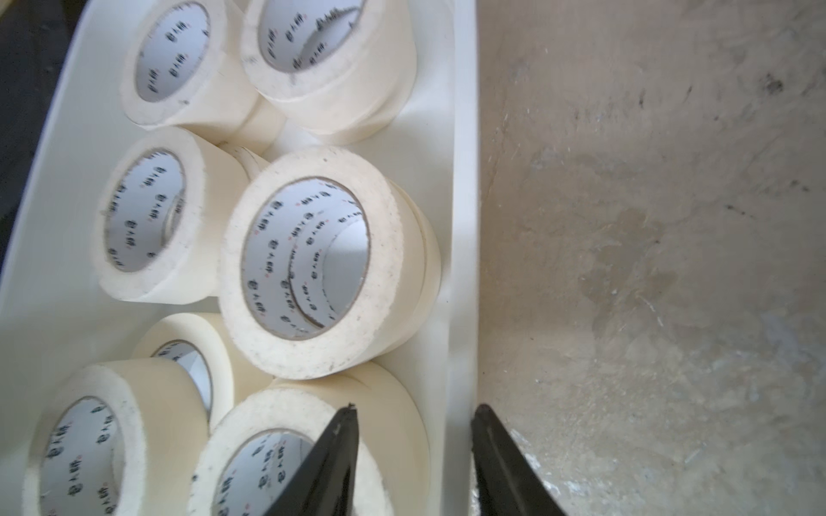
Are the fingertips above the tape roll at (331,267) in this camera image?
no
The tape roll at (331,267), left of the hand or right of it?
left
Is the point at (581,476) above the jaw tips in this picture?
no
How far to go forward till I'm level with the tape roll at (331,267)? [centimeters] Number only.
14.0
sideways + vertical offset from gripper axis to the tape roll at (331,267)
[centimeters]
left: 6.5; down: 2.2
